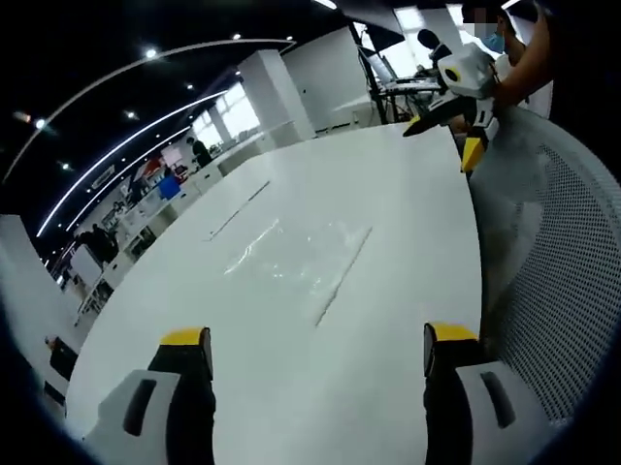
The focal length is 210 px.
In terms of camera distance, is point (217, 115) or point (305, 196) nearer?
point (305, 196)

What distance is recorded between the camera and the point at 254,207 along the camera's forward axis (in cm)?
56.0

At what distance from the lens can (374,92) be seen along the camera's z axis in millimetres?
817

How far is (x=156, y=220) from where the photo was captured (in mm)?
2854

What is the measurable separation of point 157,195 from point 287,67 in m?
4.039

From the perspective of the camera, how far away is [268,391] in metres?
0.169

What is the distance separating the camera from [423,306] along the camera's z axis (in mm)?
184

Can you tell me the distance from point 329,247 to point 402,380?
0.215 metres

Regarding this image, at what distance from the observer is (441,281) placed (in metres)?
0.195

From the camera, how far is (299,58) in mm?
3330

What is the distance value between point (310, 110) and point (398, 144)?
4.502m

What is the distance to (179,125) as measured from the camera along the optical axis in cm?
407.1

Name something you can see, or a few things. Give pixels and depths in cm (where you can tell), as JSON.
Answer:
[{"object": "clear zip bag", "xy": [296, 258]}, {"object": "table", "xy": [388, 291], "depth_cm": 21.6}]

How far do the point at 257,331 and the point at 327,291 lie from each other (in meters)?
0.107

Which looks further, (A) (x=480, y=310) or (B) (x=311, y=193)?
(B) (x=311, y=193)

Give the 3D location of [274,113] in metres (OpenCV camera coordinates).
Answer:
(-0.856, -2.433, 3.596)

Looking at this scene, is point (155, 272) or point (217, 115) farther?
point (217, 115)

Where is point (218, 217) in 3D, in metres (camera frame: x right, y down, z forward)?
(-0.326, -0.055, 0.634)
